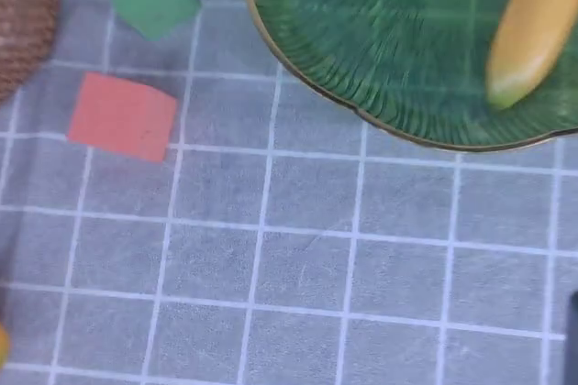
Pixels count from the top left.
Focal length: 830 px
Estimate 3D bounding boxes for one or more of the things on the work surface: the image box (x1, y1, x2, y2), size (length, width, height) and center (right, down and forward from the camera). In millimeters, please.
- red block: [68, 72, 177, 162]; [40, 36, 37]; [-81, -36, 435] mm

